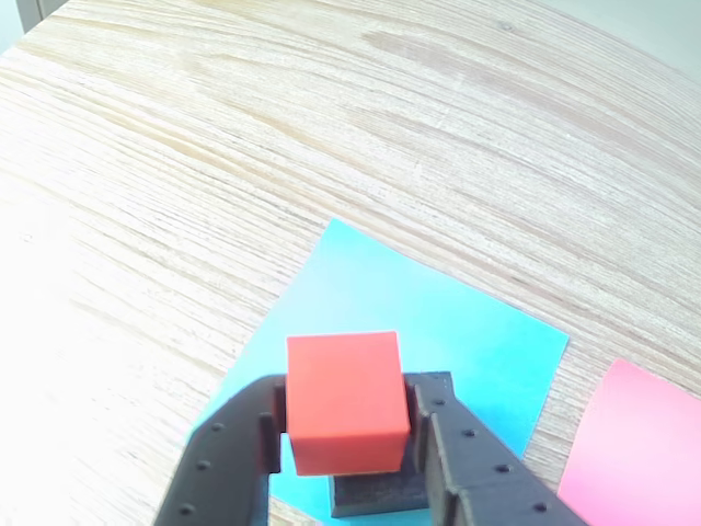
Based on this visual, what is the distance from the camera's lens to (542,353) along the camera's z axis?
23.4 cm

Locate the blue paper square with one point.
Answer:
[438, 330]

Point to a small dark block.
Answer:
[377,495]

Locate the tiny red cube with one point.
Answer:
[343,400]
